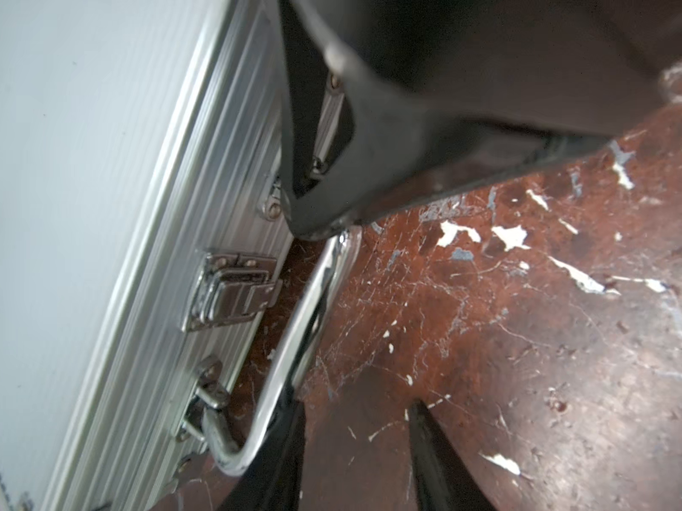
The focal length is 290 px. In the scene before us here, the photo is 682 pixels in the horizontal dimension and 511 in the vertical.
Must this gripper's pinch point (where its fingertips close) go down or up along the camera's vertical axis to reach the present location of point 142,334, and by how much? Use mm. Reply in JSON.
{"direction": "up", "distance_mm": 27}

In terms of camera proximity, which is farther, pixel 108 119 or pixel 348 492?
pixel 348 492

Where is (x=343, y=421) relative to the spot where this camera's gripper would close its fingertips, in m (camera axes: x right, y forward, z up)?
(-0.004, 0.042, -0.024)

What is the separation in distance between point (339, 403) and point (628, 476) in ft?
0.359

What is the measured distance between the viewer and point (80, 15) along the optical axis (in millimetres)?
110

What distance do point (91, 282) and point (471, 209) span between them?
14.2 cm

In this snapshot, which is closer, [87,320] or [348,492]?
[87,320]

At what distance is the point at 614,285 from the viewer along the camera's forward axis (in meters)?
0.098

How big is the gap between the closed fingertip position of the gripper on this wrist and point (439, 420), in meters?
0.047

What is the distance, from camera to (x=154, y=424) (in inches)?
4.47

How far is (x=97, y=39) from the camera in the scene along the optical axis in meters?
0.104

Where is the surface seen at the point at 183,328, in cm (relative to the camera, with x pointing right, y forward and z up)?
(-5.3, 10.1, -2.3)

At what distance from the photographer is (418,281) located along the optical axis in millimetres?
127

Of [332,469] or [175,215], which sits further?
[332,469]

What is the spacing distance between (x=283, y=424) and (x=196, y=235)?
59mm

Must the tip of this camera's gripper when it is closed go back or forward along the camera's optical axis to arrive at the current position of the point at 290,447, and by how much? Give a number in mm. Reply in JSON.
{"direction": "back", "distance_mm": 18}

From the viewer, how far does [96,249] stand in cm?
10.0

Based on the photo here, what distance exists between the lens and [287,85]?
70 mm

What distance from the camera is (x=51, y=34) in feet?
0.394

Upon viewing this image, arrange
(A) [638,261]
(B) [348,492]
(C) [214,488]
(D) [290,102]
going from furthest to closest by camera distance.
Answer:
(C) [214,488], (B) [348,492], (A) [638,261], (D) [290,102]

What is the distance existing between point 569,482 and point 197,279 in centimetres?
14.9

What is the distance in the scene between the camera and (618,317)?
0.098 m

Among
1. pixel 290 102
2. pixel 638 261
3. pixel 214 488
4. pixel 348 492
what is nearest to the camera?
pixel 290 102

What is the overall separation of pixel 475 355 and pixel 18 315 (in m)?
0.183

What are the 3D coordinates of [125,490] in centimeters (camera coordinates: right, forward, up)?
(-8.6, 12.0, -8.8)

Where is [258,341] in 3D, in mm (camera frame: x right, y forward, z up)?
(-44, 159, -44)

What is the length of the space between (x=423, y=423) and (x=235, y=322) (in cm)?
7.7
